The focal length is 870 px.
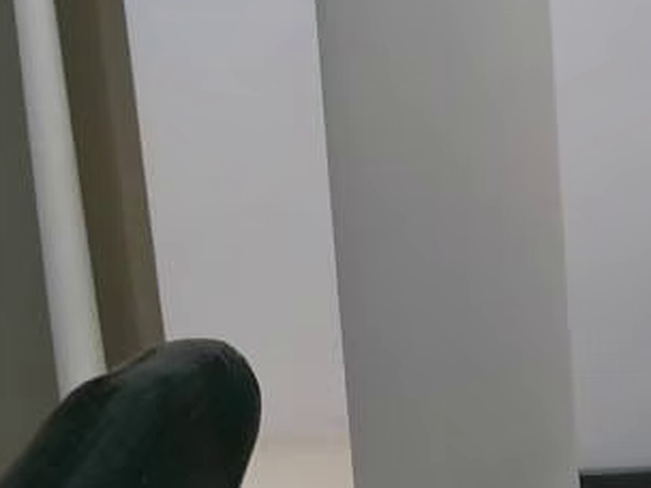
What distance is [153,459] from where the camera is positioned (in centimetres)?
7.4

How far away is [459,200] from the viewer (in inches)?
4.36

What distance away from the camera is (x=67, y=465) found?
0.227 ft

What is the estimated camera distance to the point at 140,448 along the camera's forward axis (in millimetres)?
73

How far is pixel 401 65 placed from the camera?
0.366 feet

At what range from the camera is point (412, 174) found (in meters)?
0.112
